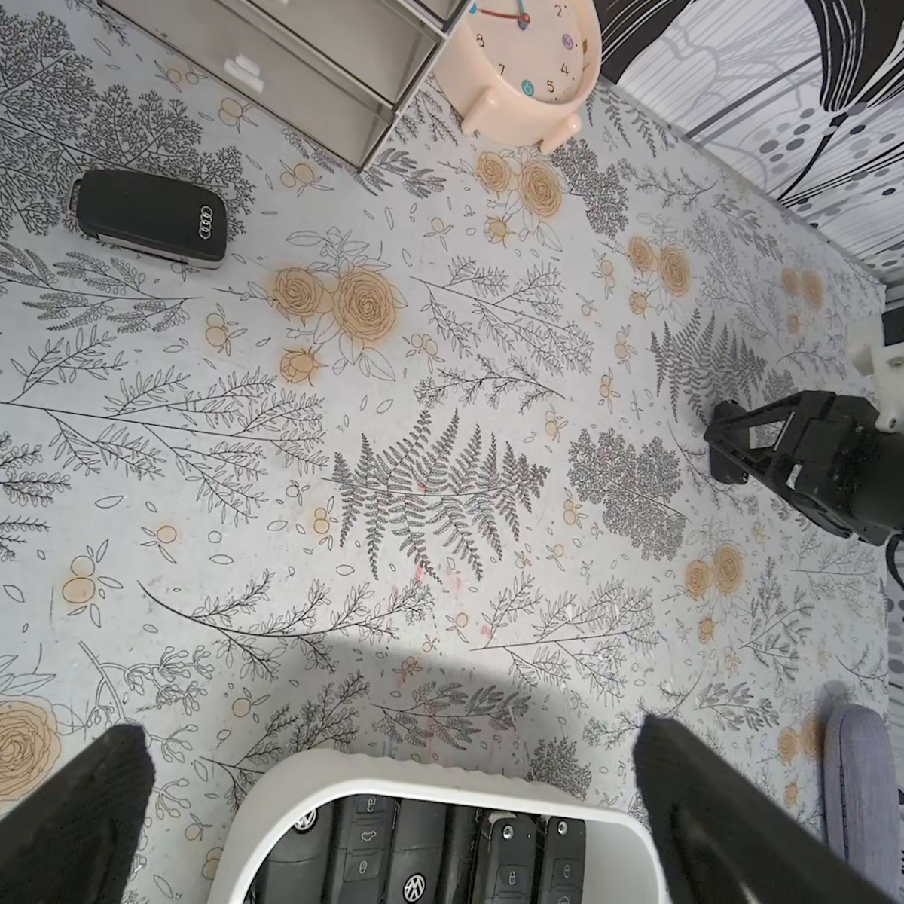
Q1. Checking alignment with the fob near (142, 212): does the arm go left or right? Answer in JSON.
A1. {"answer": "left"}

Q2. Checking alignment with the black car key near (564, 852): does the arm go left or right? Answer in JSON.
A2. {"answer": "right"}

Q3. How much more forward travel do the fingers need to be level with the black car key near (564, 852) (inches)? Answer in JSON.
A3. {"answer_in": 4.1}

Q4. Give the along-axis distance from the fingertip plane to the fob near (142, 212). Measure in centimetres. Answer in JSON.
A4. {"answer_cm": 19.9}

